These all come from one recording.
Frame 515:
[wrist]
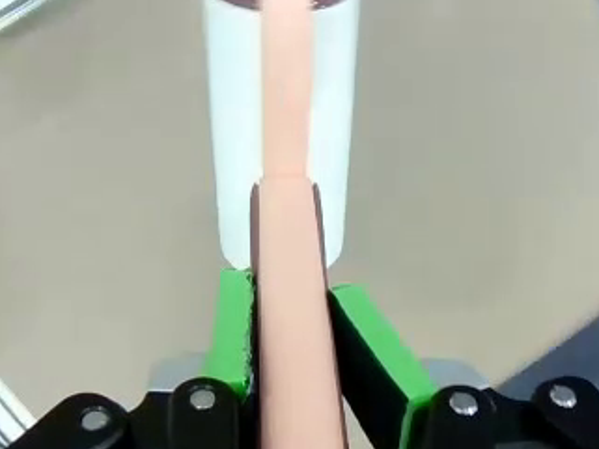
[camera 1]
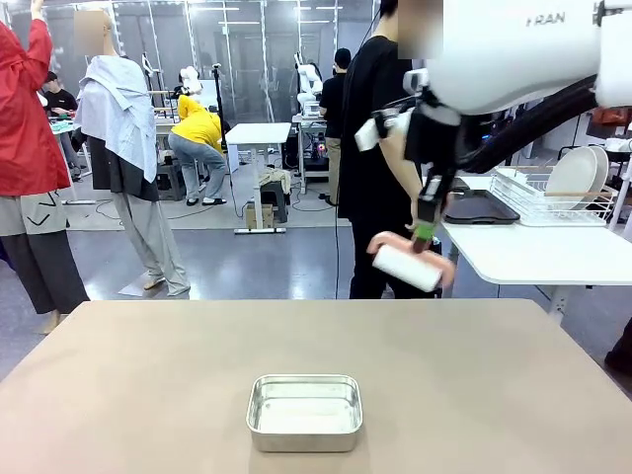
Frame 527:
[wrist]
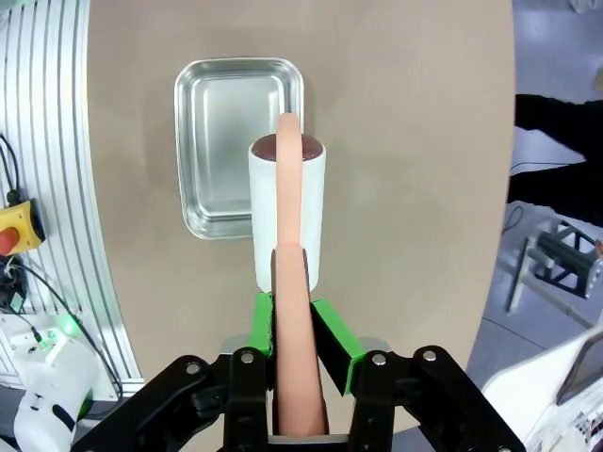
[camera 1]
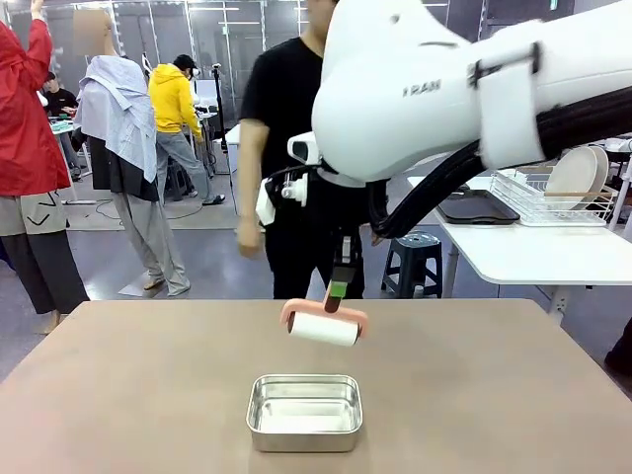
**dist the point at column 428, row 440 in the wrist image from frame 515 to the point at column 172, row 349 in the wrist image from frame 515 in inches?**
17.9

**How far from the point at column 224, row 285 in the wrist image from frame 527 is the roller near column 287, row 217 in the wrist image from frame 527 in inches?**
11.6

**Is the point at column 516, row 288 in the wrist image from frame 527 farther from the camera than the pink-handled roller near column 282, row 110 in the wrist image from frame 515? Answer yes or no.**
yes

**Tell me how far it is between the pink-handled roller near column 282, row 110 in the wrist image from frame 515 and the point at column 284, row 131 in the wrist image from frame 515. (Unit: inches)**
0.2

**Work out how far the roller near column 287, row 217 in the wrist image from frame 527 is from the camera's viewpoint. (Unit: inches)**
6.4

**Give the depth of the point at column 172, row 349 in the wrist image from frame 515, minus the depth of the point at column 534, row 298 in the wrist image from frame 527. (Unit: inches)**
-50.2

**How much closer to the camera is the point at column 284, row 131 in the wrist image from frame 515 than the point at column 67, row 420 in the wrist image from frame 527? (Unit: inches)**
9.9

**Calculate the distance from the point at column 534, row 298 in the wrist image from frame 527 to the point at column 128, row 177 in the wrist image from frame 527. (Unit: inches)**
89.6

